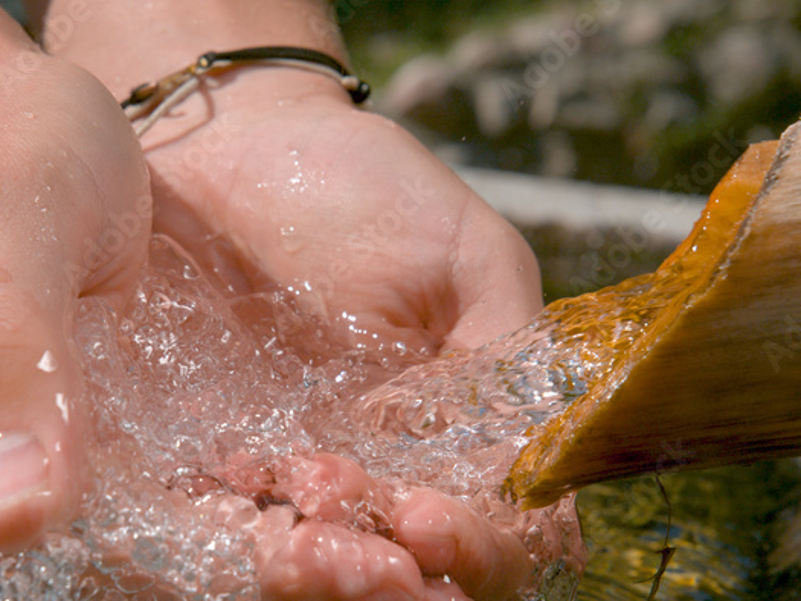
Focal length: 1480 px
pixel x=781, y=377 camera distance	24.2 centimeters
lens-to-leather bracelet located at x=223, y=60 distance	38.3 centimeters
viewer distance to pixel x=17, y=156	27.0 centimeters
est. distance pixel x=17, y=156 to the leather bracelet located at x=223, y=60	12.7 centimeters
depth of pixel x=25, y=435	23.0 centimeters
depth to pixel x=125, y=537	24.5 centimeters
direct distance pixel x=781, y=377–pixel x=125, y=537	11.1 centimeters
